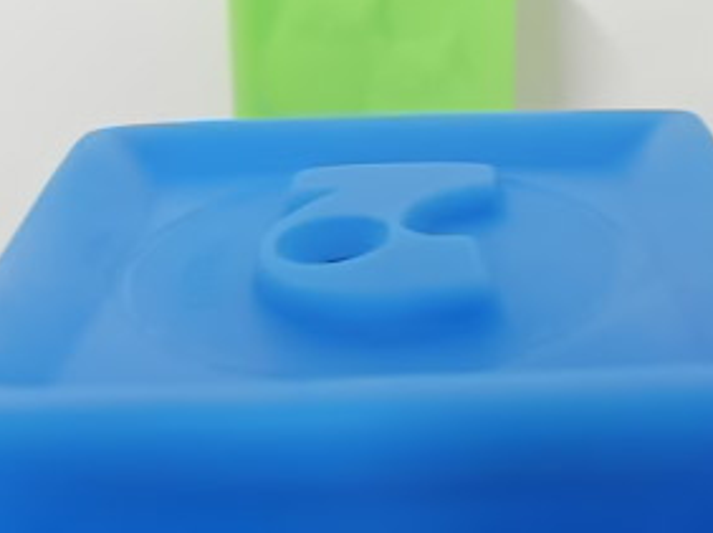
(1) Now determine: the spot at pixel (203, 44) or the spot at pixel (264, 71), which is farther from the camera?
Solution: spot at pixel (203, 44)
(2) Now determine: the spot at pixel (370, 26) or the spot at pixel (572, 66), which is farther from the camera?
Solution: spot at pixel (572, 66)
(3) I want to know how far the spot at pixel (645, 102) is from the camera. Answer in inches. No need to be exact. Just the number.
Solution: 11
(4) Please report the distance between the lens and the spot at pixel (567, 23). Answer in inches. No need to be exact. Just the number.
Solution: 11
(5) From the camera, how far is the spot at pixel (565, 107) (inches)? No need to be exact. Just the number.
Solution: 12
